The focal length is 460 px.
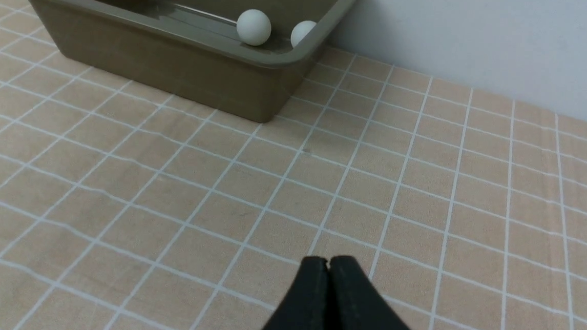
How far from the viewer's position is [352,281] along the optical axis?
0.098 metres

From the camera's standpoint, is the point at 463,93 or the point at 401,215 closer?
the point at 401,215

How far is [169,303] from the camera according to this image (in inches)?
12.14

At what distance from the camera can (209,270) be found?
0.329m

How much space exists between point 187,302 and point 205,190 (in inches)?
3.98

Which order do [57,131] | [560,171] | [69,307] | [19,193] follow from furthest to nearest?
[560,171] → [57,131] → [19,193] → [69,307]

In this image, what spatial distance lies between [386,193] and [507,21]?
0.242 meters

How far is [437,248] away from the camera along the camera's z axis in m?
0.361

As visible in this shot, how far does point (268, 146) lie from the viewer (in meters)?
0.430

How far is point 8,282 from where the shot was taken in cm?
31.0

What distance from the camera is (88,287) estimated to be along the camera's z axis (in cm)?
31.3

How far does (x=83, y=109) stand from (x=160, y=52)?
0.093m

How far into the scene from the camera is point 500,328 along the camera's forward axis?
1.037 feet

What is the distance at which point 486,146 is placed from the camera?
465 millimetres

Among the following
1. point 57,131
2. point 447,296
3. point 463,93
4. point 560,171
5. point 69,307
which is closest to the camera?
point 69,307

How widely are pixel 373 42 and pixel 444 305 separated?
34.4 cm

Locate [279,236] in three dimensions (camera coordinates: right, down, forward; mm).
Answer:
(-11, 55, 356)

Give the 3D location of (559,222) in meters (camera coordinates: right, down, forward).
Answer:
(0.230, 0.050, 0.395)

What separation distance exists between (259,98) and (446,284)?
0.222 m

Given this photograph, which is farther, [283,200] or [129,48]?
[129,48]

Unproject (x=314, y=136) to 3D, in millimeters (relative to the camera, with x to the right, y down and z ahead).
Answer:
(20, -28, 448)

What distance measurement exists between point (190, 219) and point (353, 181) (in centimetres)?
14.3

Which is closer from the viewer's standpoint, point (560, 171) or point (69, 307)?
point (69, 307)
